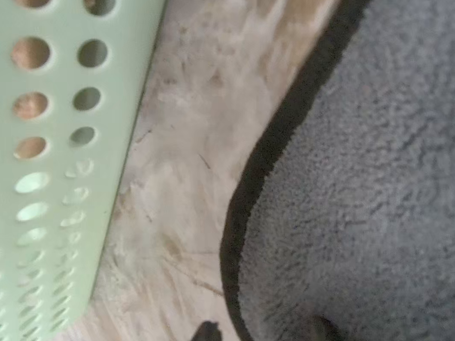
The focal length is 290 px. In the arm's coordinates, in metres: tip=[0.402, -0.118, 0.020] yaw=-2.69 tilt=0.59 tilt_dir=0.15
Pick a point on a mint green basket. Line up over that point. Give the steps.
Mint green basket: at (13, 1)
Spot straight below the gripper: (275, 321)
Error right in the picture ≈ -0.035 m
Error up in the picture ≈ 0.089 m
Picture right, in the arm's axes = (cos(yaw), sin(yaw)) = (cos(-2.69), sin(-2.69)) = (-0.900, -0.436)
Picture up, in the arm's axes = (-sin(yaw), cos(yaw)) = (0.436, -0.900)
Move = error right × picture right + error up × picture up = -0.035 × (-0.900, -0.436) + 0.089 × (0.436, -0.900) = (0.070, -0.065) m
Goal = tip + move = (0.402, -0.118) + (0.070, -0.065) = (0.472, -0.183) m
Distance to move = √(0.070² + (-0.065)²) = 0.096 m
Lined up before moving (within 0.02 m)? 0.096 ≥ 0.02, so no
